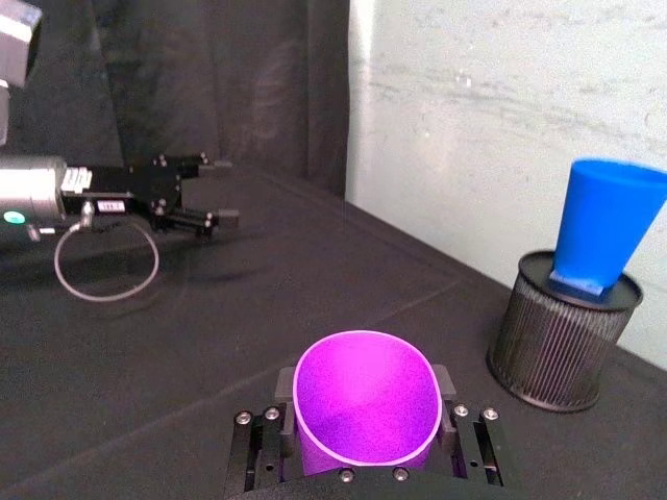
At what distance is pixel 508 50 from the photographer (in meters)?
0.681

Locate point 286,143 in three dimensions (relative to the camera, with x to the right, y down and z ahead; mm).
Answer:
(-107, -245, 936)

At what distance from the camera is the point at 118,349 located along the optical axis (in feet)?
1.152

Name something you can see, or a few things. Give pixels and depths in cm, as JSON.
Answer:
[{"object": "purple cup", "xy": [366, 400], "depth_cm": 17.0}]

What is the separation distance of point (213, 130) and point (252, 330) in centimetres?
60.3

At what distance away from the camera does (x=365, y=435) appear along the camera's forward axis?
0.172 m

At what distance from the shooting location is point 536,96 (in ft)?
2.165

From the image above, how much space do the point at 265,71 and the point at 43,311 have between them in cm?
63.8

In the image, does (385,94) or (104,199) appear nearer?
(104,199)

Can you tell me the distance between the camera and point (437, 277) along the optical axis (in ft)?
1.592

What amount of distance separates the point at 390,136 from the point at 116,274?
708mm

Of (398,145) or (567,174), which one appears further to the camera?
(398,145)

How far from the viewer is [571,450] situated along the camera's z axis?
0.284 metres

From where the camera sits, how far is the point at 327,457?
124 mm

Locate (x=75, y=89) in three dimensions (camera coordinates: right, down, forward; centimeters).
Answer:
(-42.9, -27.0, 67.8)

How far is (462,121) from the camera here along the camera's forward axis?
0.792 metres

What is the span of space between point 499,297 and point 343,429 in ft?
1.095

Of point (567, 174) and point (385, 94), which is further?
point (385, 94)
